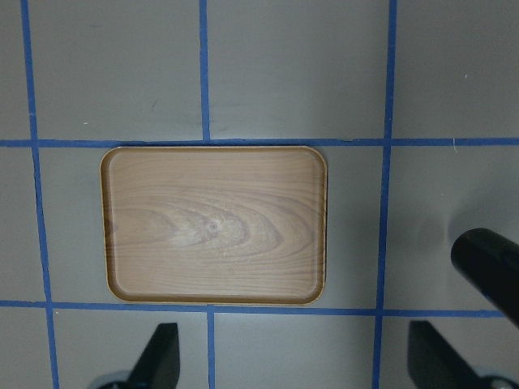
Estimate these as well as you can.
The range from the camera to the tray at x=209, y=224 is 0.529 meters.
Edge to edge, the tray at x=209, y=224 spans 0.313 meters.
